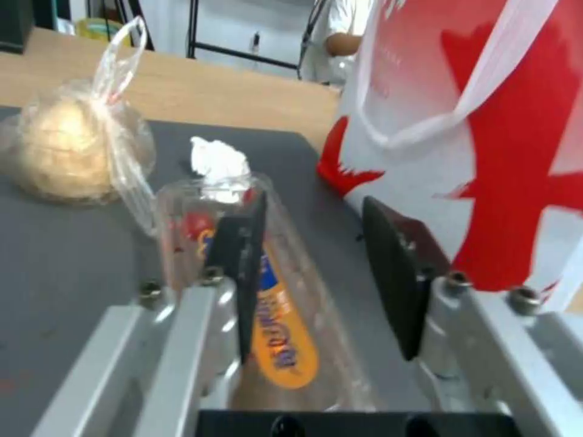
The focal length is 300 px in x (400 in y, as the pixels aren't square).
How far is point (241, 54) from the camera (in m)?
2.941
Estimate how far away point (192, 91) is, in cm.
49.2
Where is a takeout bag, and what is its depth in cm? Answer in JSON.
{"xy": [480, 189], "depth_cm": 23.4}
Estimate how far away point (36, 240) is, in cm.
21.9
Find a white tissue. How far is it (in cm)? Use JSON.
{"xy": [217, 161], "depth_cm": 31.3}
